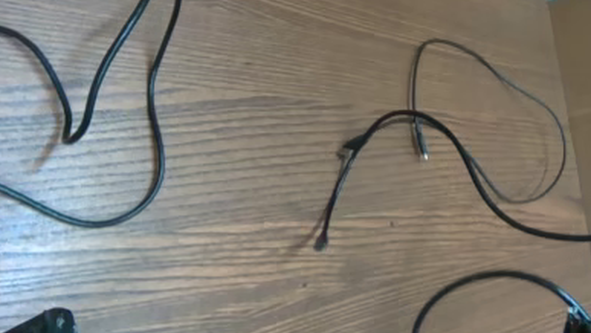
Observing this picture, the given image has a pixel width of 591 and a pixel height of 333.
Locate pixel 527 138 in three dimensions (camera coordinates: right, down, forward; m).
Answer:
(0.356, -0.043, 0.738)

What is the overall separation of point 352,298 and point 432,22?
14.98 inches

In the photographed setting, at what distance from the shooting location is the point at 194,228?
0.42 meters

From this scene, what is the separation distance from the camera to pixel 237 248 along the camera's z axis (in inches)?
17.16

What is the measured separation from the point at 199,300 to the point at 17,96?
202mm

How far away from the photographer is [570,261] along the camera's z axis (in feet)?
2.46

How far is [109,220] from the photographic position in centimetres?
37.9

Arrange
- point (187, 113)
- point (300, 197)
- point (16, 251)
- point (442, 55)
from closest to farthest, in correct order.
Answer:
point (16, 251) < point (187, 113) < point (300, 197) < point (442, 55)

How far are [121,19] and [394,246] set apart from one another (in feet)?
1.15

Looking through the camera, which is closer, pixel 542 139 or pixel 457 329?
pixel 457 329

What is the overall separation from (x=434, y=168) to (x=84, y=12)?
1.351ft

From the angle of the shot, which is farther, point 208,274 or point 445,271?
point 445,271

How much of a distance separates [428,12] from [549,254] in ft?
1.30

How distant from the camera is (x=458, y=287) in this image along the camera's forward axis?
0.59m

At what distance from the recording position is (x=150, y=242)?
0.40 meters

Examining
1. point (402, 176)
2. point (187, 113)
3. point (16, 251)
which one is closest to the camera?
point (16, 251)

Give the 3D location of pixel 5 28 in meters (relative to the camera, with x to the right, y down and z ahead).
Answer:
(-0.205, -0.098, 0.362)

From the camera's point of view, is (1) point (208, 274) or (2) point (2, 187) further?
(1) point (208, 274)

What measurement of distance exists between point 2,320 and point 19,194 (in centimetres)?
8.2

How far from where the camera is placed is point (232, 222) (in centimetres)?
43.8

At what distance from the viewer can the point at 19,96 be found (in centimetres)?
36.0

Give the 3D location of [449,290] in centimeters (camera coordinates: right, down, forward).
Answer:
(18.4, 14.8, 58.1)

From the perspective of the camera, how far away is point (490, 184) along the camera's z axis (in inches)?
26.11
